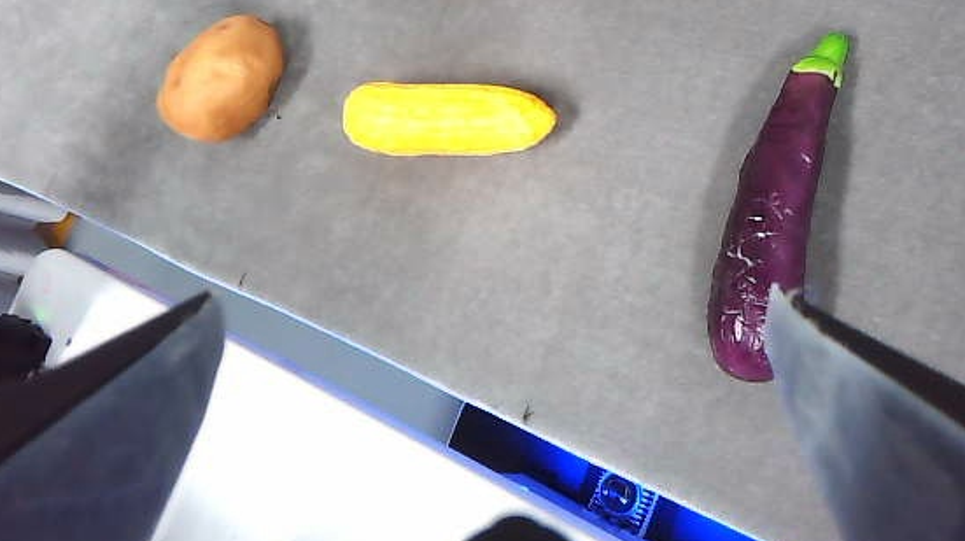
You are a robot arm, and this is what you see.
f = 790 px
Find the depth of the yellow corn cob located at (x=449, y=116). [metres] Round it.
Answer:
Approximately 0.44 m
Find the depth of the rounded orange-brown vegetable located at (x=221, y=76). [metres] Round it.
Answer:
Approximately 0.51 m
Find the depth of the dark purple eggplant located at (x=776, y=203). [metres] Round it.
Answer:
Approximately 0.36 m
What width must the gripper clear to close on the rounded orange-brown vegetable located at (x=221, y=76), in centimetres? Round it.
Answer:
Approximately 7 cm
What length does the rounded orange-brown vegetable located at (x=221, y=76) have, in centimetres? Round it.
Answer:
Approximately 9 cm
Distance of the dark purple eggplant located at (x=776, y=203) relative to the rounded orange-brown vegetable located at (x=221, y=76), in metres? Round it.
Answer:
Approximately 0.35 m
